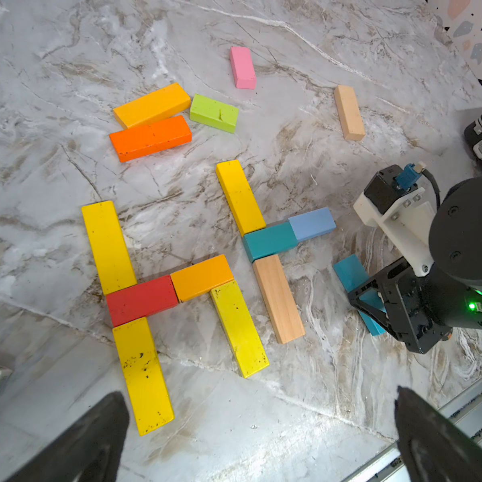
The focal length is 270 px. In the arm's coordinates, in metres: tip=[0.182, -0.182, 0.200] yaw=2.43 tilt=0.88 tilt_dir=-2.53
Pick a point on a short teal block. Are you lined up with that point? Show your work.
Short teal block: pixel (269, 244)
Spot straight below the gripper: (206, 379)
Error right in the picture ~ 0.062 m
Error up in the picture ~ 0.132 m
Picture right, in the arm's axes = (cos(yaw), sin(yaw)) = (cos(2.43), sin(2.43)) = (-0.757, 0.653)
Picture up, in the arm's axes = (-sin(yaw), cos(yaw)) = (-0.653, -0.757)
Move = error right * picture right + error up * picture up = 0.062 * (-0.757, 0.653) + 0.132 * (-0.653, -0.757) = (-0.133, -0.059) m
Goal = tip + move = (0.182, -0.182) + (-0.133, -0.059) = (0.049, -0.241) m
Length of the move = sqrt((-0.133)**2 + (-0.059)**2) = 0.145 m
Lined up (within 0.02 m)? 0.145 >= 0.02, so no
